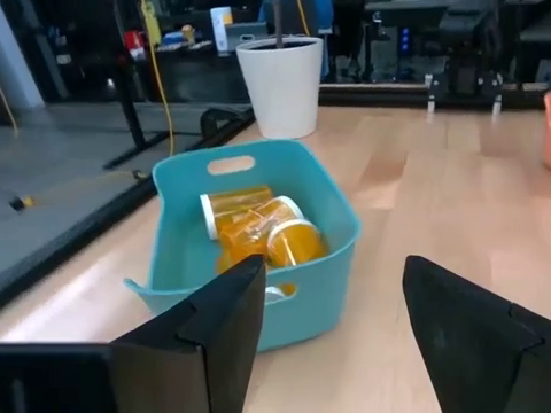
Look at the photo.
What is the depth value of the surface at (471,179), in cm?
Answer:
Roughly 44.1 cm.
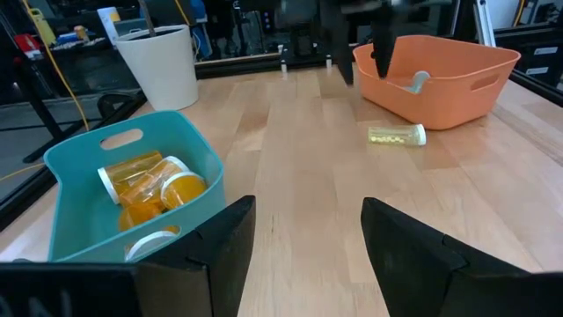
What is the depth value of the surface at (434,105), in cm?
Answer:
Roughly 37.0 cm.
